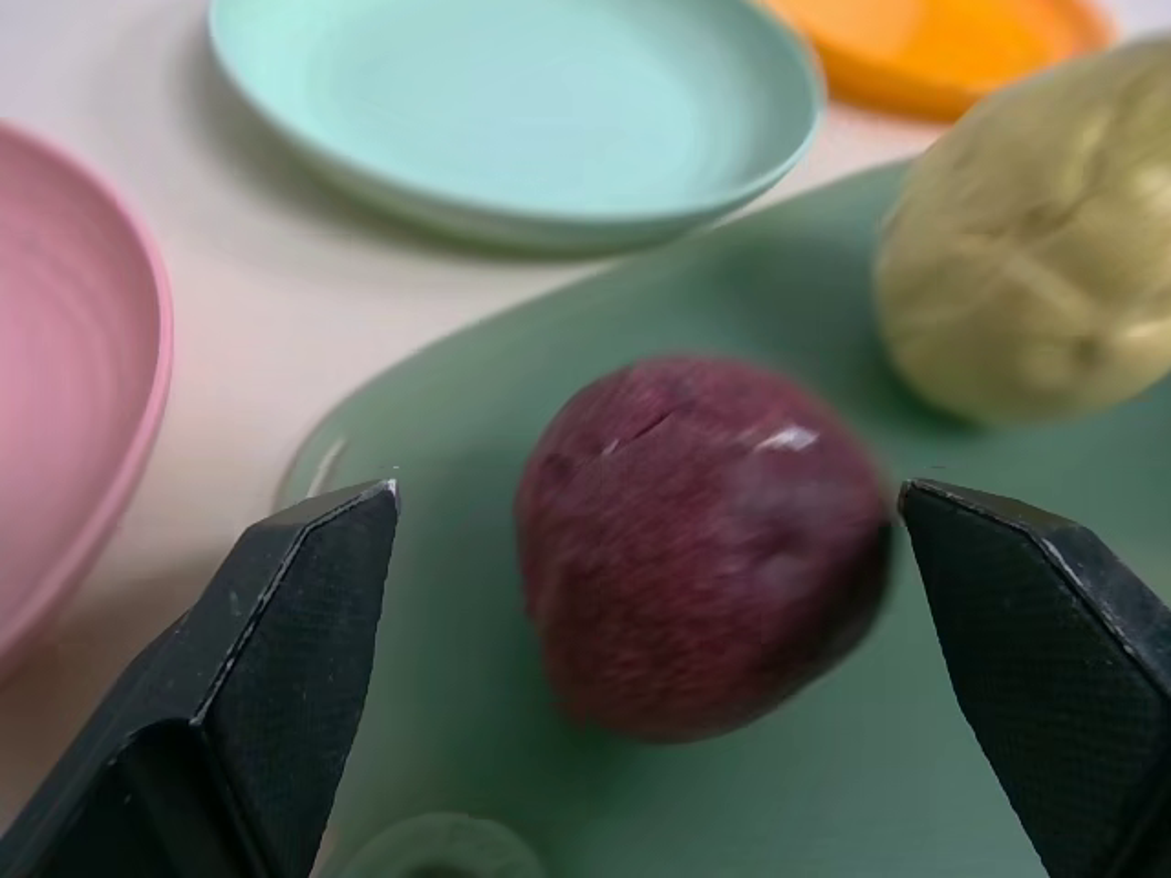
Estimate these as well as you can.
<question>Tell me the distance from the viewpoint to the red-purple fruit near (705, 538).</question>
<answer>Around 8.8 cm</answer>
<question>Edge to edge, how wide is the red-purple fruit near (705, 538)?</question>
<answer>Around 5.2 cm</answer>
